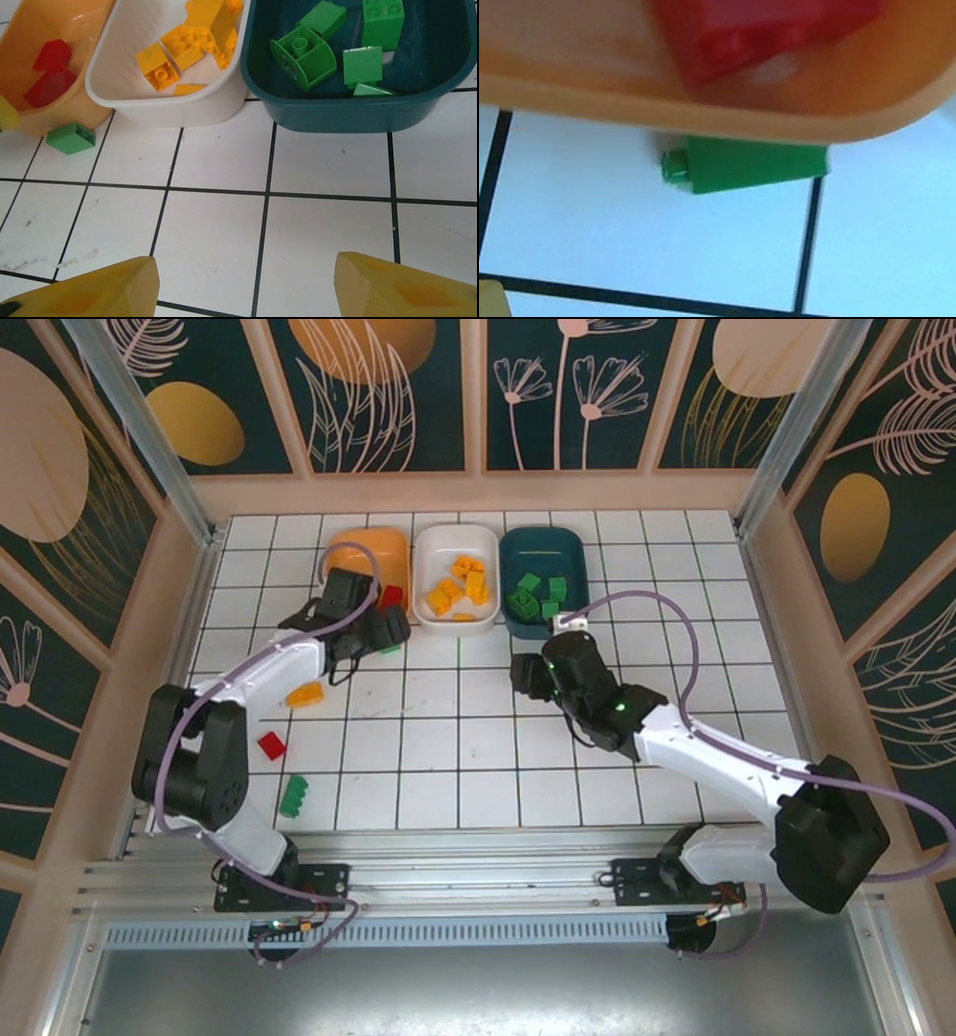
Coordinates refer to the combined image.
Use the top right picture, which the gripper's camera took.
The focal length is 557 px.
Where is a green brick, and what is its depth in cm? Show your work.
Position in the image: (747, 163)
Endpoints: (659, 163), (827, 171)
Size in pixels = sqrt((827 - 659)**2 + (171 - 163)**2) = 168 px
Real size ~ 5.0 cm
Depth = focal length * real size / size in pixels = 557 * 5.0 / 168 = 16.6 cm
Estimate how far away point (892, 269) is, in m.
0.188
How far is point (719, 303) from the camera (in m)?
0.172
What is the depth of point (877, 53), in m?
0.163
